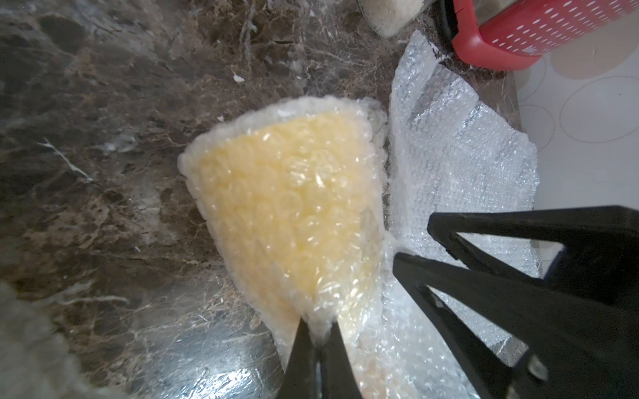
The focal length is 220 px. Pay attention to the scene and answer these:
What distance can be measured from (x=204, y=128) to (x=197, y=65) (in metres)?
0.04

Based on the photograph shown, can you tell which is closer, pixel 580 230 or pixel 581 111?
pixel 580 230

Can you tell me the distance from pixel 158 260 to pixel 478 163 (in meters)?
0.39

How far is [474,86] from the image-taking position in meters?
0.34

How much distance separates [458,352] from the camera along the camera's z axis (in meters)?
0.10

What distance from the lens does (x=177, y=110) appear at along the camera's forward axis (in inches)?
5.43

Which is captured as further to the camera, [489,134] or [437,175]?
[489,134]

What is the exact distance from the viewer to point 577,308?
0.07 m

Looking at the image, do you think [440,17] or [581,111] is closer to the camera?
[440,17]

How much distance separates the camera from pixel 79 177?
11.4 cm

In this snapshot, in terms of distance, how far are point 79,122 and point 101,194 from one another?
0.04 m

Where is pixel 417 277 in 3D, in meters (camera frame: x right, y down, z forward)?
(0.051, 0.037, 0.112)

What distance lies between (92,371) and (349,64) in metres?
0.27

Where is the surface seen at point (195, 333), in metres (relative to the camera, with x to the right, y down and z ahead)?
(-0.073, 0.077, 0.135)

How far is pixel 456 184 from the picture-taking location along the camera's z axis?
0.29 metres

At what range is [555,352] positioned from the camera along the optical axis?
0.213 feet

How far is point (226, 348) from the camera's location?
0.471 ft

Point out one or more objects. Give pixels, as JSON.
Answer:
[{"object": "bubble wrap tube", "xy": [287, 207]}]
